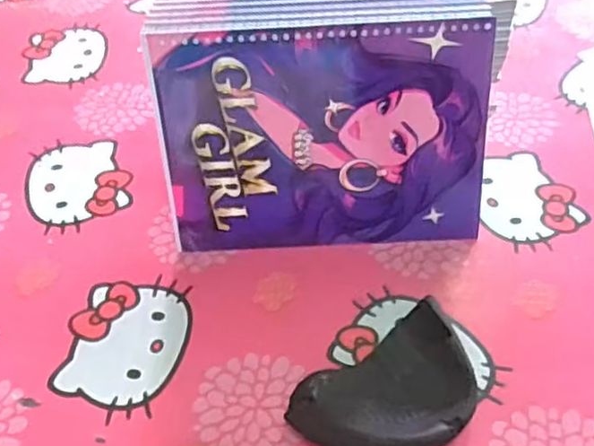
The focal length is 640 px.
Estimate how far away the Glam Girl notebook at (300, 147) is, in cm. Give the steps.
Edge pixels: (164, 143), (486, 128)
Real span ≈ 19.9 cm
Span in the image = √((486 − 164)² + (143 − 128)²) = 322 px
Distance from the camera = focal length × real span / span in the image = 640 × 19.9 / 322 = 39.6 cm
